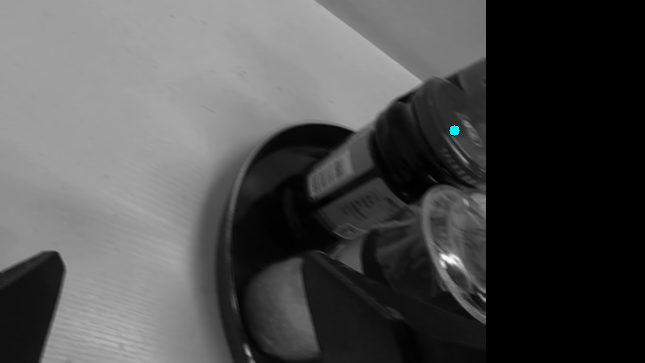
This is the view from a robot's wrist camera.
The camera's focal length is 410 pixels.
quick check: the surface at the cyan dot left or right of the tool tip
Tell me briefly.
Right, I think.
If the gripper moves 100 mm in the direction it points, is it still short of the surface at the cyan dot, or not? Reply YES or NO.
NO.
